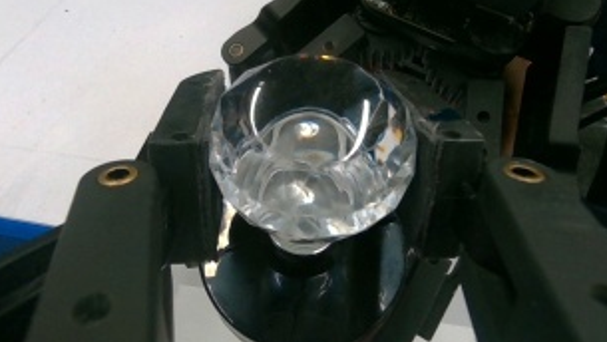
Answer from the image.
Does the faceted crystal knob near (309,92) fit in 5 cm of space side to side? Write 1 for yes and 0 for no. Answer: 1
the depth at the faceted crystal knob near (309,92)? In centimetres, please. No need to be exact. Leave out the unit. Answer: 9
